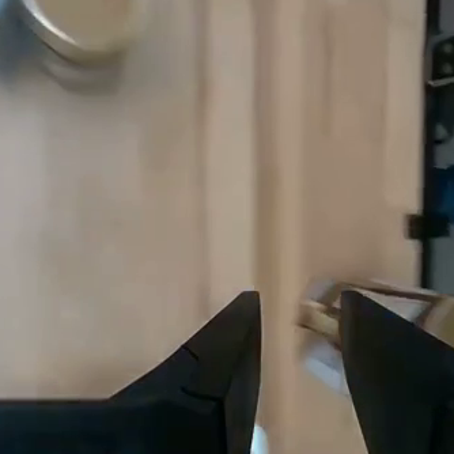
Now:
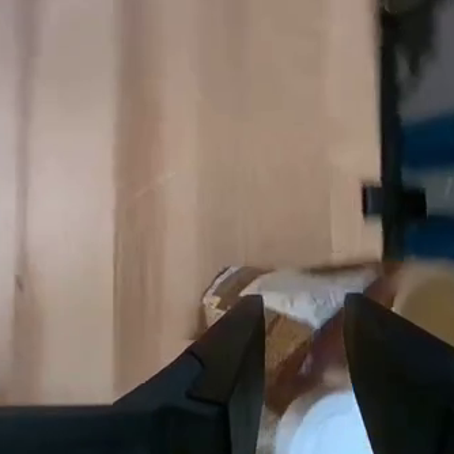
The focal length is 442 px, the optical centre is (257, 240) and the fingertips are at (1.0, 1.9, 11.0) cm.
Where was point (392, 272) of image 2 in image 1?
[430, 305]
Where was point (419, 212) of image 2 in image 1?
[444, 233]
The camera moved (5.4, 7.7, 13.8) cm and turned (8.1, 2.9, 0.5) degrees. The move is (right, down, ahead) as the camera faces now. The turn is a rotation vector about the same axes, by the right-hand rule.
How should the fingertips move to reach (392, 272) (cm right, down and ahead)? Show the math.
Match in image 1: (430, 305)
Lens distortion: small
Corrected for the turn = (430, 305) rotated by (-8.1, -2.9, -0.5) degrees = (410, 367)
Parallax in y = 367 - 272 = 95 px
Pixels from centre = 367 - 240 = 127 px
Depth = (focal length * move down - pixels from centre * move ahead) / parallax = (442 * 7.7 - 127 * 13.8) / 95 = (3403.4 - 1752.6) / 95 = 1650.8 / 95 = 17.4 cm
Right of the camera = (x - centre x) * depth / focal length = (392 - 257) * 17.4 / 442 = 5.3 cm
Down from the camera = (y - centre y) * depth / focal length = (272 - 240) * 17.4 / 442 = 1.3 cm
From the fingertips = (right, down, depth) - fingertips = (5.3, 1.3, 17.4) - (1.0, 1.9, 11.0) = (4.3, -0.6, 6.4) cm
Would the fingertips close on that exact spot? no
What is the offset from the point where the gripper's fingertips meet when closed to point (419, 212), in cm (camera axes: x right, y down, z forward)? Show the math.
Match in image 1: (444, 233)
Lens distortion: small
Corrected for the turn = (444, 233) rotated by (-8.1, -2.9, -0.5) degrees = (420, 294)
Parallax in y = 294 - 212 = 82 px
Pixels from centre = 294 - 240 = 54 px
Depth = (focal length * move down - pixels from centre * move ahead) / parallax = (442 * 7.7 - 54 * 13.8) / 82 = (3403.4 - 745.2) / 82 = 2658.2 / 82 = 32.4 cm
Right of the camera = (x - centre x) * depth / focal length = (419 - 257) * 32.4 / 442 = 11.9 cm
Down from the camera = (y - centre y) * depth / focal length = (212 - 240) * 32.4 / 442 = -2.1 cm
From the fingertips = (right, down, depth) - fingertips = (11.9, -2.1, 32.4) - (1.0, 1.9, 11.0) = (10.9, -4.0, 21.4) cm
Would the fingertips close on that exact spot? no
